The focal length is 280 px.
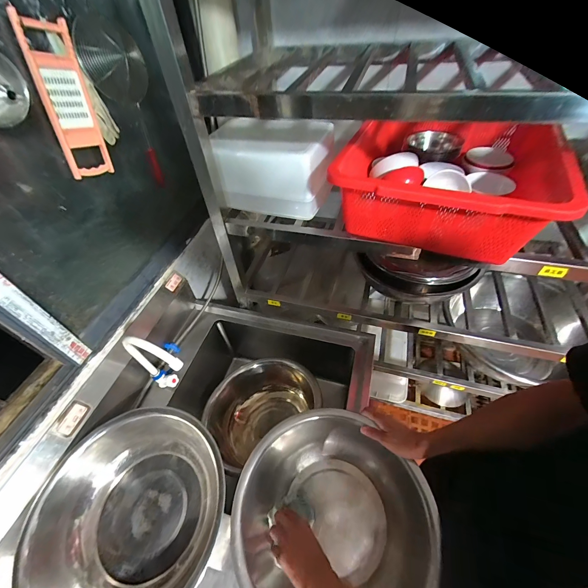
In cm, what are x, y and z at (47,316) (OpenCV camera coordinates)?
(-55.3, 5.0, 60.3)

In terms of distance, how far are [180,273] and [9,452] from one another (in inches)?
24.18

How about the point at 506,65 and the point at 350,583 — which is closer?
the point at 350,583

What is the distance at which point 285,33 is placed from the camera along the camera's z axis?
113.7 cm

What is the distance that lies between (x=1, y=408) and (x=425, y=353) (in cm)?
182.7

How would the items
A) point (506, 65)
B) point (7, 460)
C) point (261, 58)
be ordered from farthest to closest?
point (506, 65) → point (261, 58) → point (7, 460)

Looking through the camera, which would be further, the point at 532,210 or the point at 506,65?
the point at 506,65

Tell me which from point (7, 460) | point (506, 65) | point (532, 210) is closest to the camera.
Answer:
point (532, 210)

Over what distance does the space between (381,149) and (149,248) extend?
82.3 cm

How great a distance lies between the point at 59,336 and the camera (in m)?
0.631

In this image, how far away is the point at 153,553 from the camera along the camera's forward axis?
0.580 meters

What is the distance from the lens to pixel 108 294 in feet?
2.461

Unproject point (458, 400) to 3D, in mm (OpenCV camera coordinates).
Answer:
(730, 477, 1248)

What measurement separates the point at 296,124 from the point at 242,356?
86.1 cm

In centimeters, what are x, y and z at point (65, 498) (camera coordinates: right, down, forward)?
(-45.9, 41.0, 53.9)

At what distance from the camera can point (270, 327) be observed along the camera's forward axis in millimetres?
962

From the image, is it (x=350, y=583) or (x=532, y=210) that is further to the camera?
(x=350, y=583)

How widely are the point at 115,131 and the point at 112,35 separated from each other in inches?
7.35

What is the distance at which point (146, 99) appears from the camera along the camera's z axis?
0.726m

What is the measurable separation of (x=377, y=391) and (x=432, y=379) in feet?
0.960

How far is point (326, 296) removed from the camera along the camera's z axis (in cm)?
122.3

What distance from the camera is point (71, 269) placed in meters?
0.646

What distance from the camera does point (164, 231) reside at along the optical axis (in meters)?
0.887
